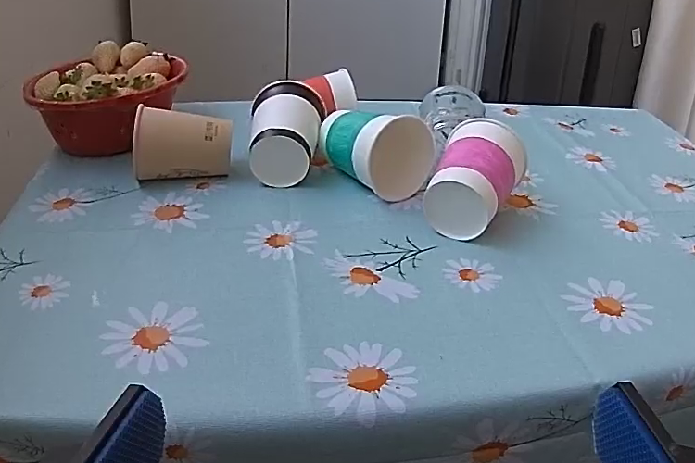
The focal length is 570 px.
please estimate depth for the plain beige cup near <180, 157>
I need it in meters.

0.480 m

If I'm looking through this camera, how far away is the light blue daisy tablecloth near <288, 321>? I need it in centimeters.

35.2 cm

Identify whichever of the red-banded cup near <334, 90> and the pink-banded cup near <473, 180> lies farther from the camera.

the red-banded cup

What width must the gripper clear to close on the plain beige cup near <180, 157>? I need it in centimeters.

6.0 cm

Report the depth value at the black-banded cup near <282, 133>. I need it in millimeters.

479 mm

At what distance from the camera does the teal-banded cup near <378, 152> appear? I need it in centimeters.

46.6 cm

